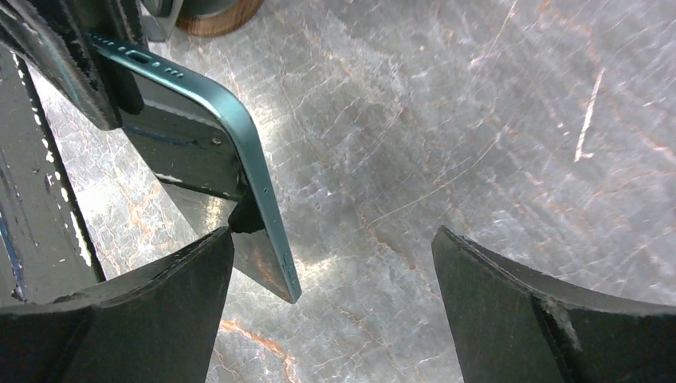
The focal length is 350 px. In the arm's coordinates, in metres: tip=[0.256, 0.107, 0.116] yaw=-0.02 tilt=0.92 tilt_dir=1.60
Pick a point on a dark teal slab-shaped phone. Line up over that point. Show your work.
Dark teal slab-shaped phone: at (255, 183)
Spot straight below the gripper: (343, 220)
Offset right in the image ≈ -0.019 m
Offset up in the image ≈ 0.018 m
Image right, in the arm's axes = (cos(yaw), sin(yaw)) = (cos(-0.02), sin(-0.02)) = (1.000, -0.020)
Image up, in the arm's axes = (-sin(yaw), cos(yaw)) = (0.020, 1.000)
Move = offset right × image right + offset up × image up = -0.019 × (1.000, -0.020) + 0.018 × (0.020, 1.000) = (-0.019, 0.018) m
Target = tip + move = (0.256, 0.107) + (-0.019, 0.018) = (0.237, 0.125) m
Length of the move = √((-0.019)² + 0.018²) = 0.026 m
Already lined up (within 0.02 m)? 0.026 ≥ 0.02, so no
